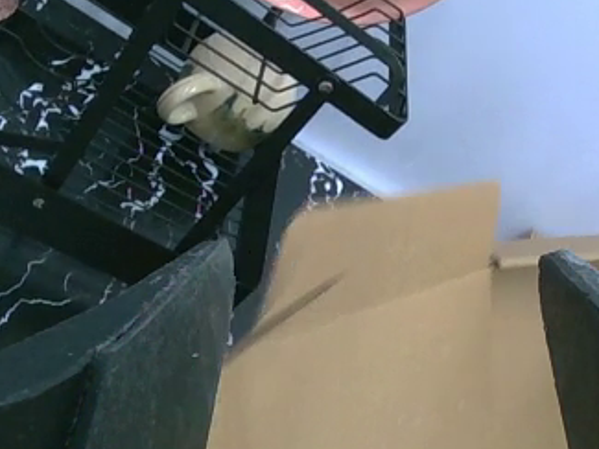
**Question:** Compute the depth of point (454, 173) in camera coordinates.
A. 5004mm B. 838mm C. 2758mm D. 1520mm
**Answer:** B

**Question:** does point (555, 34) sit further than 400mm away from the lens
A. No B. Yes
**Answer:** B

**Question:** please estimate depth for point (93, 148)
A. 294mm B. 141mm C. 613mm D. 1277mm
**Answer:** C

